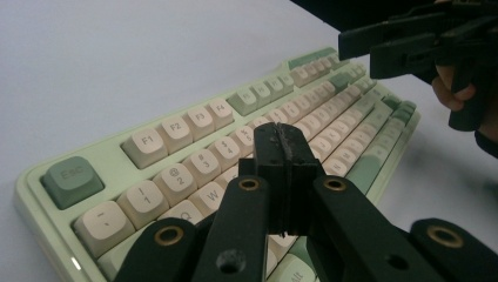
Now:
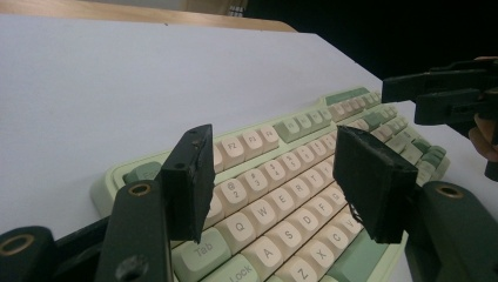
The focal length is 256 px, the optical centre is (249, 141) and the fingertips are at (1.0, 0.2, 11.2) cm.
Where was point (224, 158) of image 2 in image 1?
[166, 141]
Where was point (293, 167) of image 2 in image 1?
[248, 142]
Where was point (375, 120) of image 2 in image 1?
[342, 81]
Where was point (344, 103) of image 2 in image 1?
[308, 66]
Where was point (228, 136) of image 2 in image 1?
[171, 117]
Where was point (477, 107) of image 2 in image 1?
[433, 53]
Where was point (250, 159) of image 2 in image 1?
[200, 138]
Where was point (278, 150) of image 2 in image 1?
[234, 125]
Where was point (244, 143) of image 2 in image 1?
[190, 122]
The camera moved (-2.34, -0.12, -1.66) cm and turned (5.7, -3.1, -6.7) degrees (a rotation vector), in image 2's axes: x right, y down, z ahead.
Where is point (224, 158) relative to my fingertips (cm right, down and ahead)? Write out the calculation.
In image 1: (166, 141)
Lens distortion: small
Corrected for the turn = (166, 141) rotated by (-5.7, 3.1, 6.7) degrees = (180, 158)
Parallax in x = 180 - 224 = -44 px
Pixels from centre = 180 - 249 = -69 px
Depth = (focal length * move right - pixels from centre * move ahead) / parallax = (256 * (-2.34) - (-69) * (-1.66)) / (-44) = (-599.04 - 114.54) / (-44) = -713.58 / (-44) = 16.2 cm
Right of the camera = (x - centre x) * depth / focal length = (224 - 249) * 16.2 / 256 = -1.6 cm
Down from the camera = (y - centre y) * depth / focal length = (158 - 141) * 16.2 / 256 = 1.1 cm
Offset = (right, down, depth) - fingertips = (-1.6, 1.1, 16.2) - (1.0, 0.2, 11.2) = (-2.6, 0.9, 5.0) cm
Between the fingers? no
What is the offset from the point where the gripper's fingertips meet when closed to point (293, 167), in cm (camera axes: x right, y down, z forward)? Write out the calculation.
In image 1: (248, 142)
Lens distortion: small
Corrected for the turn = (248, 142) rotated by (-5.7, 3.1, 6.7) degrees = (260, 168)
Parallax in x = 260 - 293 = -33 px
Pixels from centre = 260 - 249 = 11 px
Depth = (focal length * move right - pixels from centre * move ahead) / parallax = (256 * (-2.34) - 11 * (-1.66)) / (-33) = (-599.04 - (-18.26)) / (-33) = -580.78 / (-33) = 17.6 cm
Right of the camera = (x - centre x) * depth / focal length = (293 - 249) * 17.6 / 256 = 3.0 cm
Down from the camera = (y - centre y) * depth / focal length = (167 - 141) * 17.6 / 256 = 1.8 cm
Offset = (right, down, depth) - fingertips = (3.0, 1.8, 17.6) - (1.0, 0.2, 11.2) = (2.0, 1.6, 6.4) cm
Between the fingers? no
